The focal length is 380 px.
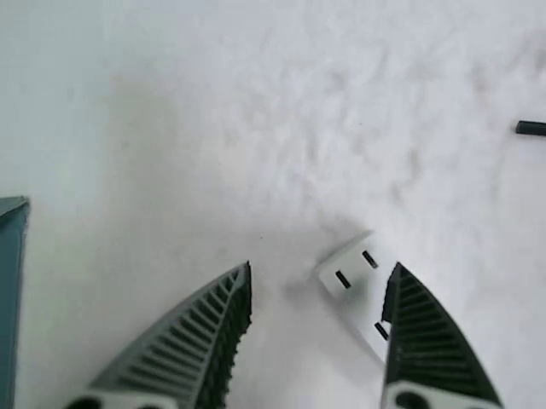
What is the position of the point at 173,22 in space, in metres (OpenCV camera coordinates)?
(-0.052, -0.094, 0.200)

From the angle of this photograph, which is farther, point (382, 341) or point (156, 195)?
point (156, 195)

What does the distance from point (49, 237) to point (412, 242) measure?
0.563ft

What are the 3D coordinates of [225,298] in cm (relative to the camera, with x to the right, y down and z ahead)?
(-1.4, 2.7, 11.1)

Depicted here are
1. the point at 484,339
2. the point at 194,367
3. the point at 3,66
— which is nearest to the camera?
the point at 194,367

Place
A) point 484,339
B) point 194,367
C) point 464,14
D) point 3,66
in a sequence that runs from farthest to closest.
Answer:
point 3,66, point 464,14, point 484,339, point 194,367

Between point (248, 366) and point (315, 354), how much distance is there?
0.028m

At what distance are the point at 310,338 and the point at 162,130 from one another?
0.119 m

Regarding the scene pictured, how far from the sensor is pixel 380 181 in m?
0.162

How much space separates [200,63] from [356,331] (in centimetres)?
14.4

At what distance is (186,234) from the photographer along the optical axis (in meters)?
0.177

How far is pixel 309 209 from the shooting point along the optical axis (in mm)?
167

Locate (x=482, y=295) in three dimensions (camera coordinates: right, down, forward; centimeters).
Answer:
(7.9, 3.4, 14.6)

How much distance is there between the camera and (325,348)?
0.509 feet

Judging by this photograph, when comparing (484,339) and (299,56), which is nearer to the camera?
(484,339)

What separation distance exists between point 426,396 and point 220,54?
17.0 cm

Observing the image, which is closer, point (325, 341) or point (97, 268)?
point (325, 341)

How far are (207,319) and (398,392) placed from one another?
49 millimetres

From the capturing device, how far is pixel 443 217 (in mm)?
154

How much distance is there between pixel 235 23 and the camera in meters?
0.191

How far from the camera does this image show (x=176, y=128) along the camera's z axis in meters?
0.188

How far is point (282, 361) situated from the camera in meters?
0.158

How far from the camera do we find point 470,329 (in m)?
0.145
